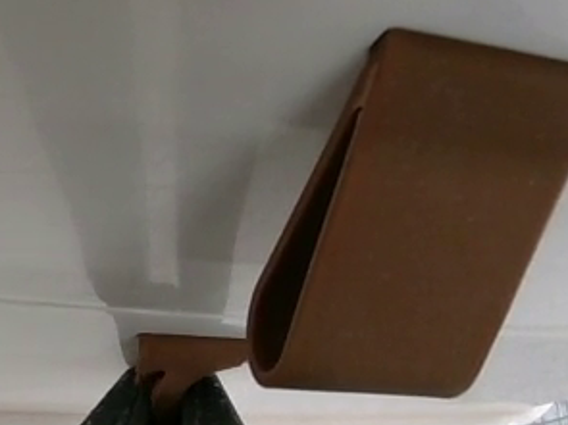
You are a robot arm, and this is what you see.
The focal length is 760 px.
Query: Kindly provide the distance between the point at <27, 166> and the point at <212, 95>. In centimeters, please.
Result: Roughly 2.3 cm
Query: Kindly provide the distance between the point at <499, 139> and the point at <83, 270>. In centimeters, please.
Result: Roughly 5.9 cm
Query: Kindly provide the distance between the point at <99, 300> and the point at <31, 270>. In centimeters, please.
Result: Roughly 1.3 cm
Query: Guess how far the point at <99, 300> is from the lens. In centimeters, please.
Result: Roughly 11.1 cm
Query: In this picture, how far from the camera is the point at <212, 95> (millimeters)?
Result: Roughly 67 mm
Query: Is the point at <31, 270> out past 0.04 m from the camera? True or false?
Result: True
